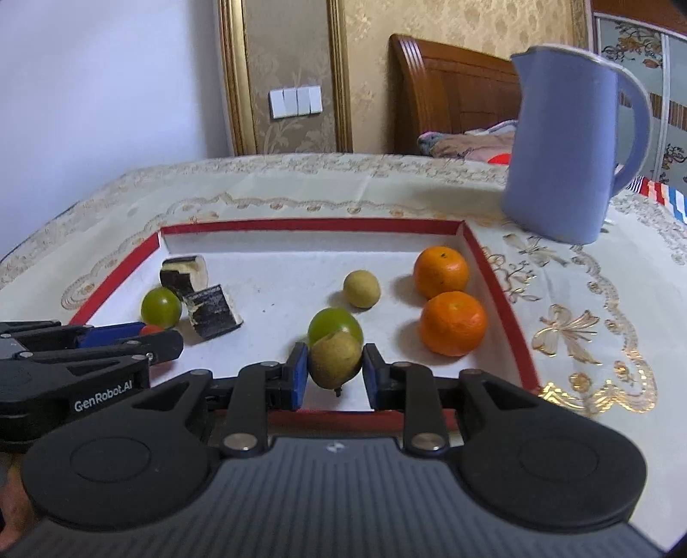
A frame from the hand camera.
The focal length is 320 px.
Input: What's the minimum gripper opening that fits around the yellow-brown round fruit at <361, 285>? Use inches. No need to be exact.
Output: 1 in wide.
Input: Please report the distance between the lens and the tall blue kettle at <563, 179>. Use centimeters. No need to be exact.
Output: It's 28 cm away.
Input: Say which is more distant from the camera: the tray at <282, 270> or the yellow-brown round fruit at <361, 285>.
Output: Probably the tray.
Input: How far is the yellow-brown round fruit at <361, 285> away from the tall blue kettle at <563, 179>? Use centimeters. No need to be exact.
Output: roughly 27 cm
